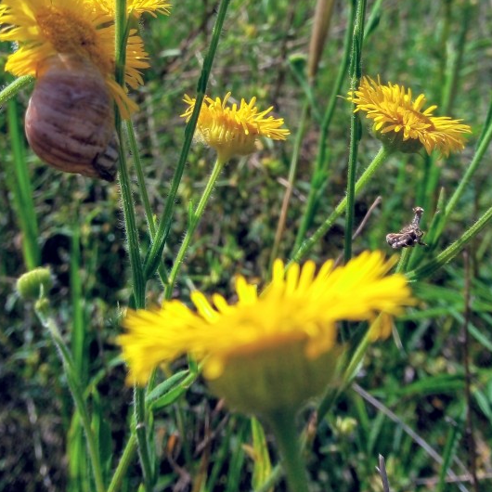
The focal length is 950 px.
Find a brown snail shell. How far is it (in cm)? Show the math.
Pixel: (72, 119)
Opposite edges: (55, 56), (90, 177)
Apparent size = √((90 − 55)² + (177 − 56)²) = 126 px
Real size ≈ 1.7 cm
Depth = focal length × real size / apparent size = 950 × 1.7 / 126 = 12.8 cm
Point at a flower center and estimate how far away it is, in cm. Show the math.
Pixel: (72, 36)
Opposite edges: (40, 12), (111, 66)
Apparent size = √((111 − 40)² + (66 − 12)²) = 89 px
Real size ≈ 1.3 cm
Depth = focal length × real size / apparent size = 950 × 1.3 / 89 = 13.9 cm
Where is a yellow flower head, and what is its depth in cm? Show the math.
Pixel: (265, 331)
Opposite edges: (128, 365), (409, 292)
Apparent size = √((409 − 128)² + (365 − 292)²) = 290 px
Real size ≈ 3.1 cm
Depth = focal length × real size / apparent size = 950 × 3.1 / 290 = 10.2 cm
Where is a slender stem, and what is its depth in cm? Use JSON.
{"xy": [359, 37], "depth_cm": 15.1}
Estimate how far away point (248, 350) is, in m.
0.10
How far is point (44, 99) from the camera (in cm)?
12.9
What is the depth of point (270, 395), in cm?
10.3
